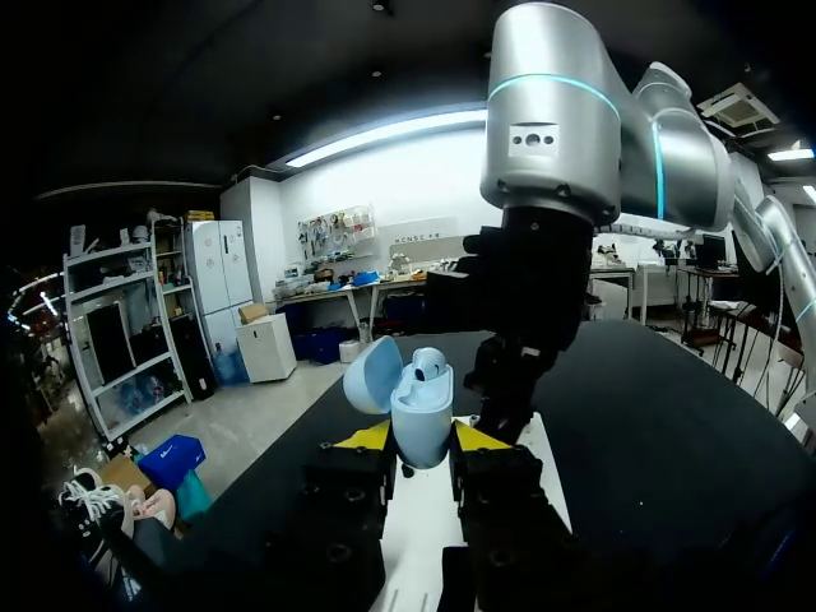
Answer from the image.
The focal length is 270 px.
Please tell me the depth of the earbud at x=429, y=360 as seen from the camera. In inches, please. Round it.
Approximately 4 inches.

